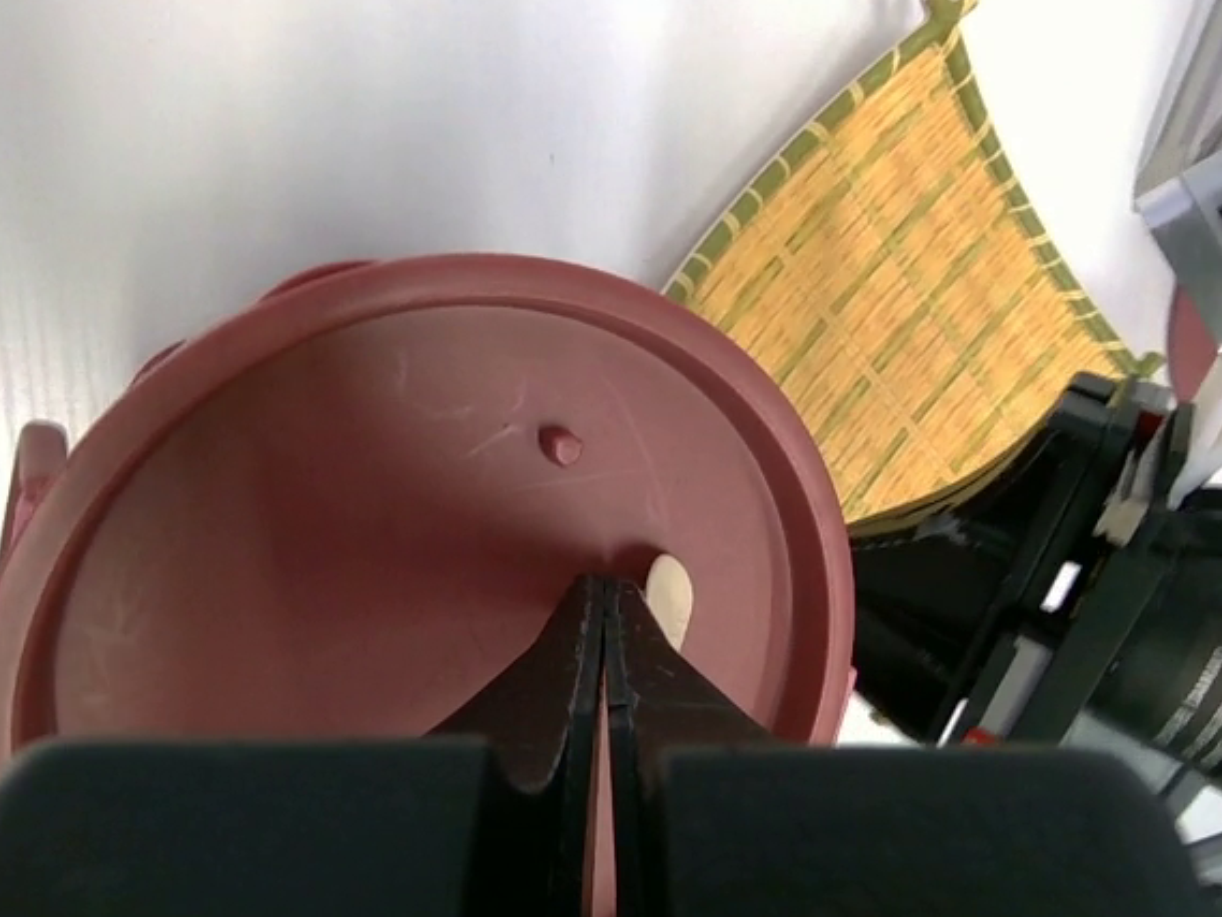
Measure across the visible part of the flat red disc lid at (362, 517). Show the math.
Actual size ≈ 12.4 cm
Edges: (18, 542), (832, 485)
Size in pixels = √((832 − 18)² + (542 − 485)²) = 816 px
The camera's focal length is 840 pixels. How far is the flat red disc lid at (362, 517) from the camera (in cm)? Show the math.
Distance from the camera = focal length × actual size / size in pixels = 840 × 12.4 / 816 = 12.8 cm
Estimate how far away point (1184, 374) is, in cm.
42.9
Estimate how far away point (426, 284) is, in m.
0.12
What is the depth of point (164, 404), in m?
0.11
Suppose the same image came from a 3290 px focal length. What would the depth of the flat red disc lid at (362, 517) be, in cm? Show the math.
Distance from the camera = focal length × actual size / size in pixels = 3290 × 12.4 / 816 = 50.0 cm
